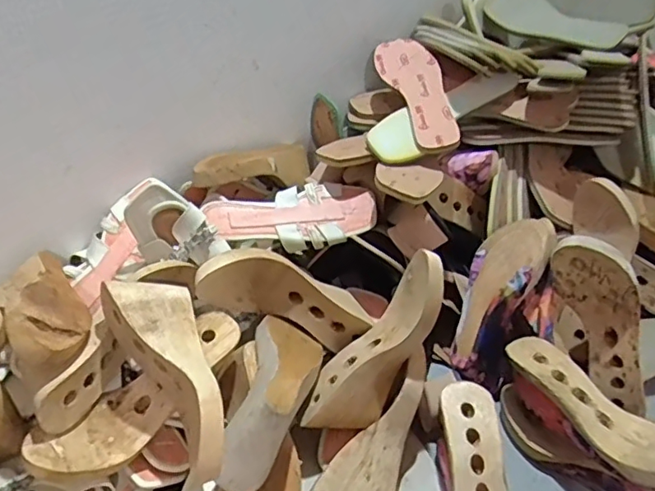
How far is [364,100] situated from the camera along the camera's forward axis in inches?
35.30

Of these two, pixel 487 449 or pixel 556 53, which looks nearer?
pixel 487 449

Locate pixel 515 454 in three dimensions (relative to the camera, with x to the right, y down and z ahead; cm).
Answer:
(22.0, 24.4, 66.0)

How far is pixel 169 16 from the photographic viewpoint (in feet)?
2.22

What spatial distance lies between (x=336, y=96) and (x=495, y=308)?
420 millimetres

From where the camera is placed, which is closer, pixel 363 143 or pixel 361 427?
pixel 361 427

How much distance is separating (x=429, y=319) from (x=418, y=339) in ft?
0.10

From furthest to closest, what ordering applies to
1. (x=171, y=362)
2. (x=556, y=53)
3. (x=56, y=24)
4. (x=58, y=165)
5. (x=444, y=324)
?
(x=556, y=53) → (x=444, y=324) → (x=58, y=165) → (x=56, y=24) → (x=171, y=362)

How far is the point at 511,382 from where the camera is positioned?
2.278ft

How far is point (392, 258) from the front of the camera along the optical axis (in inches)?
28.07

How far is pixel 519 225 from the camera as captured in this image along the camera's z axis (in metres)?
0.72

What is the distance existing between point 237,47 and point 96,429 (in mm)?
495

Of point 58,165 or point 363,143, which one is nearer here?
point 58,165

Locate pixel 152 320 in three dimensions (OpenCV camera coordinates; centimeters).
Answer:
(-17.5, 7.5, 56.3)

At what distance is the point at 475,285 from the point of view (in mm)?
695

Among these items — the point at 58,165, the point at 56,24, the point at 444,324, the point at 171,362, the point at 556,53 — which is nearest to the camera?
the point at 171,362

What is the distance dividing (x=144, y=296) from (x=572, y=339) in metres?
0.55

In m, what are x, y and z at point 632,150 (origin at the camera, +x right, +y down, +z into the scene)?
(0.455, -0.142, 0.840)

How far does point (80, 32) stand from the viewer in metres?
0.62

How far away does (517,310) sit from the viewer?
0.71 meters

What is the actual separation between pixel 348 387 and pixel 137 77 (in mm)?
440

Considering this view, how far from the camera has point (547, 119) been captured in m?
0.80

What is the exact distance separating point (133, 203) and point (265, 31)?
292mm
